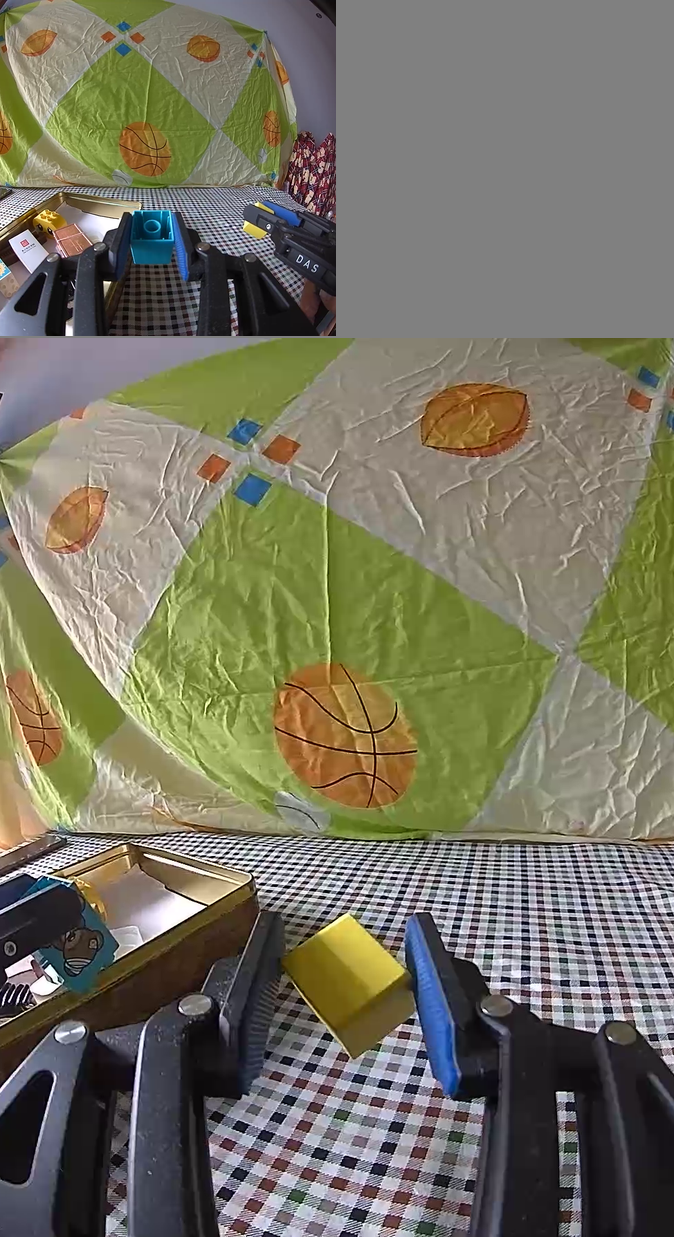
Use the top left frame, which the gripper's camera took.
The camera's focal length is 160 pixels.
### Say the depth of the checked tablecloth at (208, 207). Give it in cm.
41.9 centimeters

### Distance between the teal block at (152, 248) and the checked tablecloth at (208, 207) please
Give it in cm.
33.9 centimeters

### What distance separates the surface at (31, 239) from the surface at (173, 78)? Give it in cm.
51.2 centimeters

### Estimate how far from the lens the teal block at (152, 248) is. Give it in cm.
10.7 centimeters

